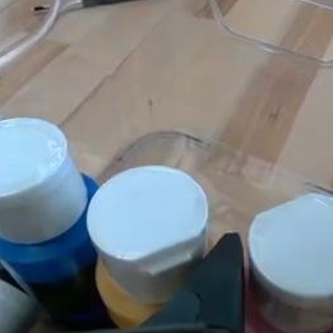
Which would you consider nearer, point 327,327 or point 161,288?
point 327,327

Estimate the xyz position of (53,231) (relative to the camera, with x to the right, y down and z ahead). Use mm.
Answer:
(-31, 19, 126)

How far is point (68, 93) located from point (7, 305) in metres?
0.164

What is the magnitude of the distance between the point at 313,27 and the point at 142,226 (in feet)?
0.975

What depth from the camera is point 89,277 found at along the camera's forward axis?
14.0 centimetres

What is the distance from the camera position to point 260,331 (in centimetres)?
9.2

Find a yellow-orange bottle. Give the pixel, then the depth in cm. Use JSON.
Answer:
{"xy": [142, 259], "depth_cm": 9.8}

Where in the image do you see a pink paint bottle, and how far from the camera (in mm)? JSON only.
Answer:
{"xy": [304, 287], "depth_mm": 77}

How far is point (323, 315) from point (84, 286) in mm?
85

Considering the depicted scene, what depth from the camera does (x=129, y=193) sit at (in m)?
0.110

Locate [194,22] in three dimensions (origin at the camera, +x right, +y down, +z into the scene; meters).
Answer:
(0.024, -0.118, 0.348)

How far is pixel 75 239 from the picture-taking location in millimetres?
129

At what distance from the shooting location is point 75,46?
1.092 ft

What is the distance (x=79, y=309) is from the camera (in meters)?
0.153

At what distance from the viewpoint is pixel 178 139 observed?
0.851 feet

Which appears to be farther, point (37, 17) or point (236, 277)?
point (37, 17)

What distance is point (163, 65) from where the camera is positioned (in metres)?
0.311

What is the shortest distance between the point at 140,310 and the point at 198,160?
143 mm

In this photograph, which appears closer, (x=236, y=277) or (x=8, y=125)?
(x=236, y=277)
